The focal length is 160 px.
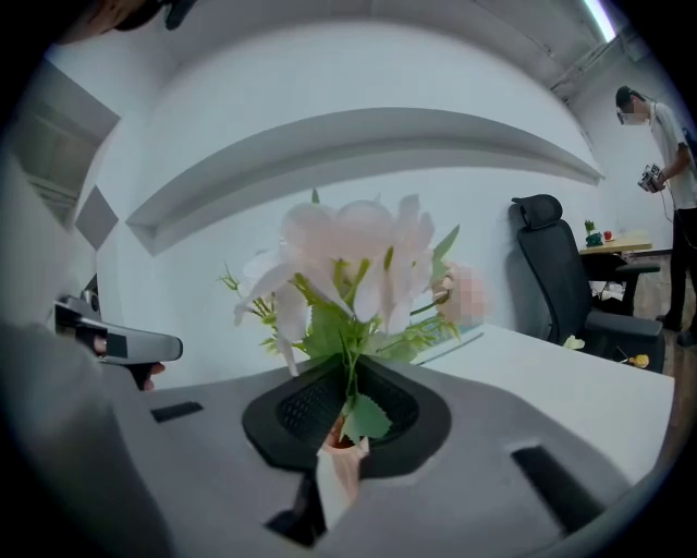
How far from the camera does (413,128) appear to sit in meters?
0.50

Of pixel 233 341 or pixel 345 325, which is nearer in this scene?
pixel 345 325

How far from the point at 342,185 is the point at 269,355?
653 millimetres

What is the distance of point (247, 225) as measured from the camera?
52.2cm

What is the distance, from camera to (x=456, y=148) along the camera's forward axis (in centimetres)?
57.5

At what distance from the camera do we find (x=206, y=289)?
508mm

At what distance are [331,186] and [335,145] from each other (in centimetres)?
18.6

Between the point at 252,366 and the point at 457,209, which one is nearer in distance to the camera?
the point at 252,366

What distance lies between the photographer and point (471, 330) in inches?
14.34

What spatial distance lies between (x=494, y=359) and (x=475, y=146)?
95.3cm

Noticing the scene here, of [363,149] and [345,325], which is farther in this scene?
[363,149]

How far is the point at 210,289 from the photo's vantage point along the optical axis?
0.51 metres

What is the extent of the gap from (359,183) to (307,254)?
1.820ft

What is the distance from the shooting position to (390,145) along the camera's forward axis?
55.6cm

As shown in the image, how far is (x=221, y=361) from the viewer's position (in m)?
0.50

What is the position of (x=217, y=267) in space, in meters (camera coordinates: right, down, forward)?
(-0.492, -0.030, 0.513)

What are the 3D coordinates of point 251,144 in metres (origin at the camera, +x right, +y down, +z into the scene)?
(-0.319, -0.423, 0.398)
